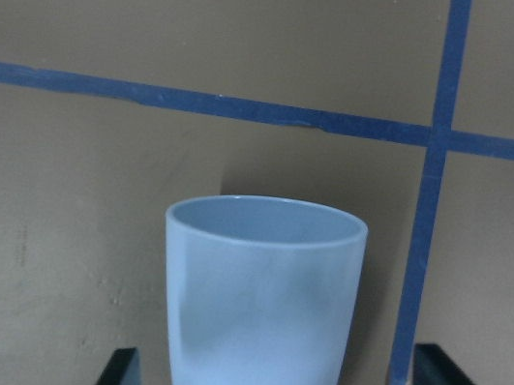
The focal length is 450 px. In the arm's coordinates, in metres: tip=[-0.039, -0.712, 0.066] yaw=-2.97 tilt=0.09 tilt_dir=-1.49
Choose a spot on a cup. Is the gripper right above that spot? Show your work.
Cup: pixel (264, 268)
Where the gripper would land: (273, 356)
Error right in the image ≈ -0.003 m
Error up in the image ≈ 0.033 m
Image right, in the arm's axes = (cos(yaw), sin(yaw)) = (cos(-2.97), sin(-2.97)) = (-0.985, -0.171)
Image up, in the arm's axes = (-sin(yaw), cos(yaw)) = (0.171, -0.985)
Move = error right · image right + error up · image up = -0.003 · (-0.985, -0.171) + 0.033 · (0.171, -0.985) = (0.009, -0.032) m
Goal = tip + move = (-0.039, -0.712) + (0.009, -0.032) = (-0.030, -0.744) m
Distance to move = √(0.009² + (-0.032)²) = 0.033 m
Lined up (within 0.02 m)? 0.033 ≥ 0.02, so no
